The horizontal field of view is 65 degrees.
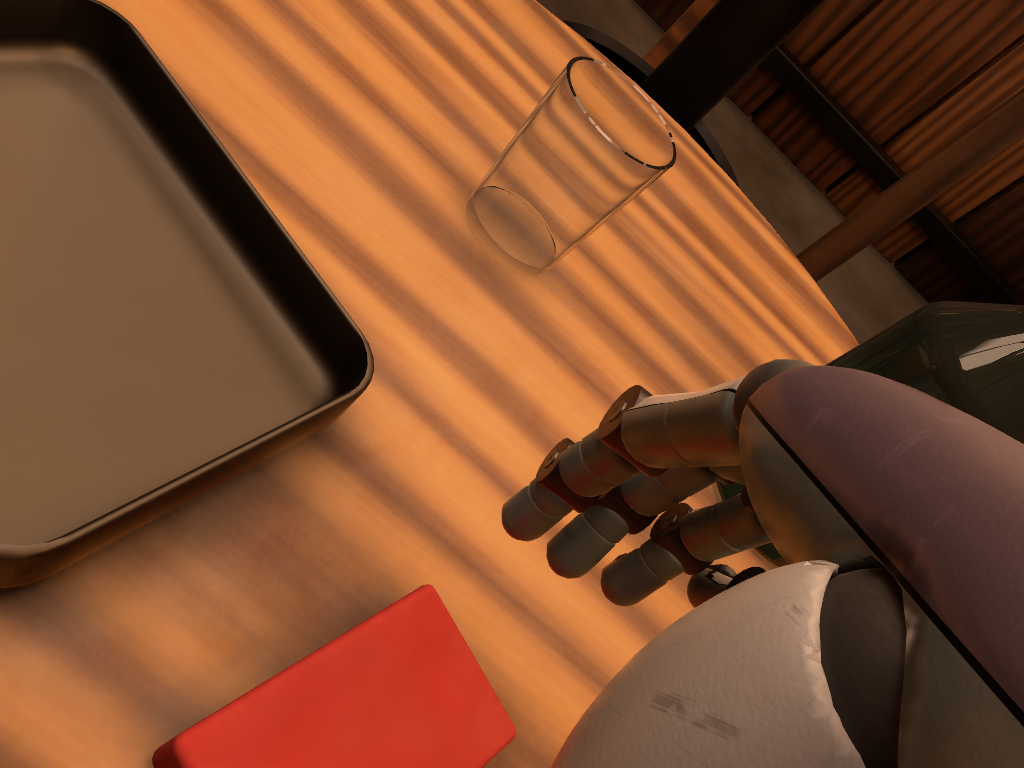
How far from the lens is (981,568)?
0.07 metres

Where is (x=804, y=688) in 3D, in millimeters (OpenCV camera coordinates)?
(27, 29, 75)

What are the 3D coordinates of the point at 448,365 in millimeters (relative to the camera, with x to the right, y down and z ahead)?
(-27, -8, 343)

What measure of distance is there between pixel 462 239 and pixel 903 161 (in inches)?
89.98

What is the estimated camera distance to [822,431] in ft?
0.33

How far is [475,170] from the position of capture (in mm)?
432

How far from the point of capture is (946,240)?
90.90 inches

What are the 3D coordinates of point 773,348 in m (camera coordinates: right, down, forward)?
(0.177, -0.024, 0.538)

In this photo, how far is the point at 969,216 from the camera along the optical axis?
232.0 centimetres

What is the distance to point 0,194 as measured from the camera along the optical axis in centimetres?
25.6

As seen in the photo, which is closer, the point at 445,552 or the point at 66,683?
the point at 66,683

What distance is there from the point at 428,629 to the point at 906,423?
183 mm

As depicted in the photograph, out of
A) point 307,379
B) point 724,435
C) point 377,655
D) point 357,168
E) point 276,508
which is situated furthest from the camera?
point 357,168

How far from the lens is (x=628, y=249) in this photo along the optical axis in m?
0.49

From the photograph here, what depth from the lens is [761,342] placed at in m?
0.53

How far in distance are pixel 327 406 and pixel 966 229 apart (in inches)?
100.05

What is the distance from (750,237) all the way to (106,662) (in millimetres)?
529

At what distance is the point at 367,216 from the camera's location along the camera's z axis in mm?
360

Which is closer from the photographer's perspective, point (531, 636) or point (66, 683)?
point (66, 683)

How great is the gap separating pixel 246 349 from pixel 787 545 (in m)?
0.22

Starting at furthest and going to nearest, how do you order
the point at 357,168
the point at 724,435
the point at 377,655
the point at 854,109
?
the point at 854,109
the point at 357,168
the point at 377,655
the point at 724,435

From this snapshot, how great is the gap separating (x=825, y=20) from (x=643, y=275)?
6.727ft

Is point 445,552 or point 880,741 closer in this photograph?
point 880,741
